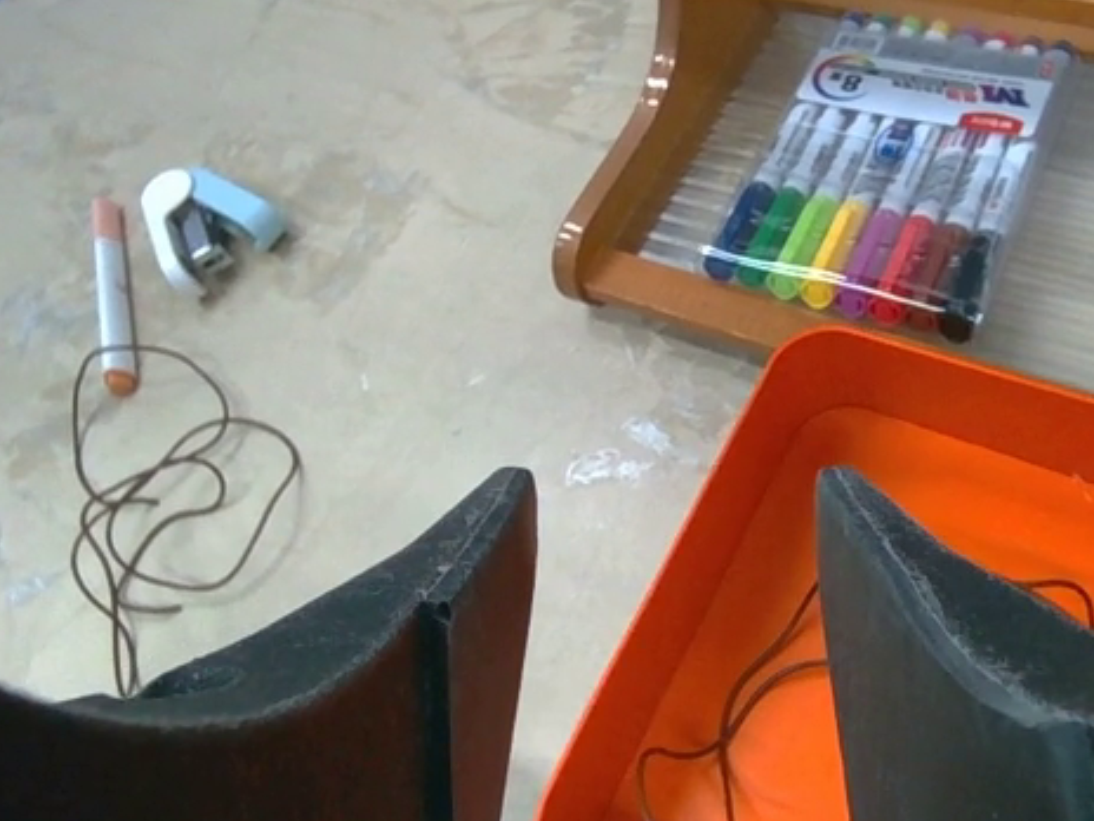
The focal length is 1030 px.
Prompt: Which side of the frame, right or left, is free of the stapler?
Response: right

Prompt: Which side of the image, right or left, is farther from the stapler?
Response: right

